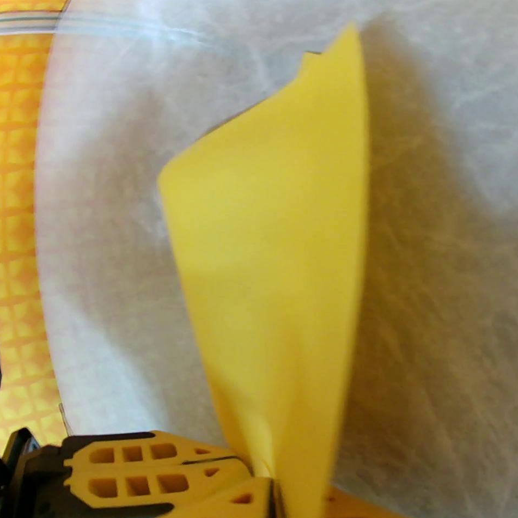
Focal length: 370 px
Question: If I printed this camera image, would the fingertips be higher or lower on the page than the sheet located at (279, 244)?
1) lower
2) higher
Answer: 1

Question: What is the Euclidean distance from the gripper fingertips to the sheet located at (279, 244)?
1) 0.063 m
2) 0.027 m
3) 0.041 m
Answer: 1

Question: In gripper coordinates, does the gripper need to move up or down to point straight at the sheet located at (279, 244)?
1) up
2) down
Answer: 1

